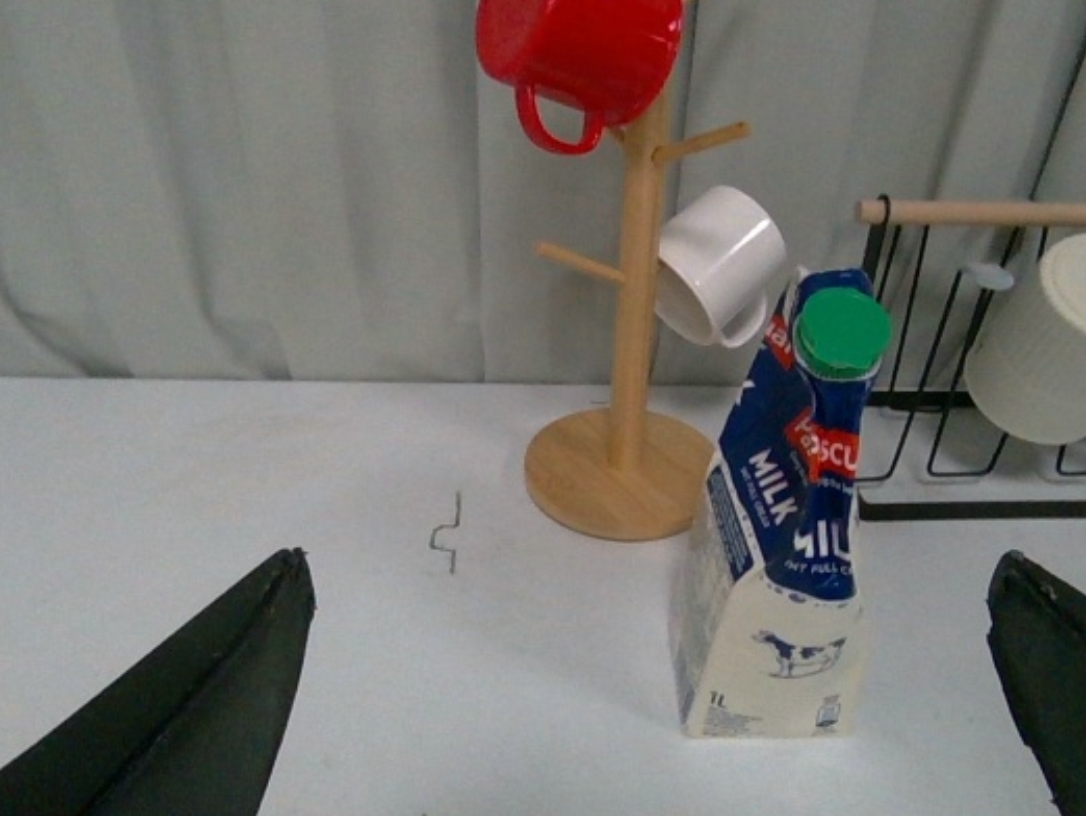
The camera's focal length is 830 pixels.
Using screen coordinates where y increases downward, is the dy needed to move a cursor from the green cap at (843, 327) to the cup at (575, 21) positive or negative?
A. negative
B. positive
A
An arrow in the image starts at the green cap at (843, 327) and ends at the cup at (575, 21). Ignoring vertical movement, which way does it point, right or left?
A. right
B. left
B
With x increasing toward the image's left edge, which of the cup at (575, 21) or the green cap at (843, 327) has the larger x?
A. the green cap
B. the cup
B
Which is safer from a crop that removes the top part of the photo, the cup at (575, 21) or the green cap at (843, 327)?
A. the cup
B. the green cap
B
